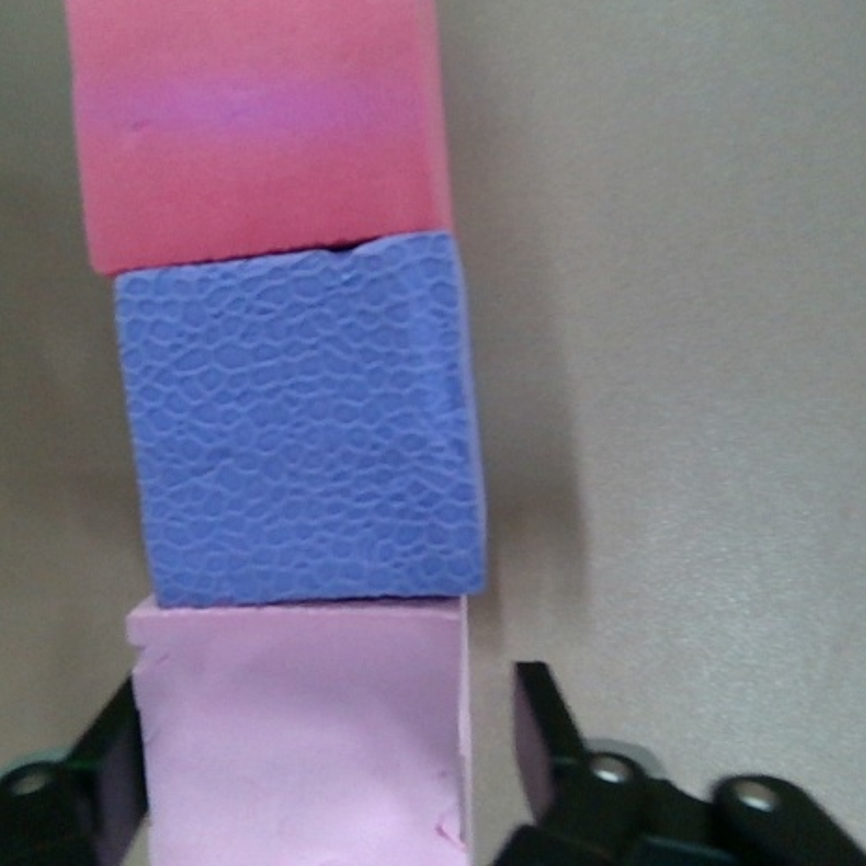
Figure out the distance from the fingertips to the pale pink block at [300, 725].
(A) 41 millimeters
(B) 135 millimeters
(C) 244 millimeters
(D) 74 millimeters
(A) 41 millimeters

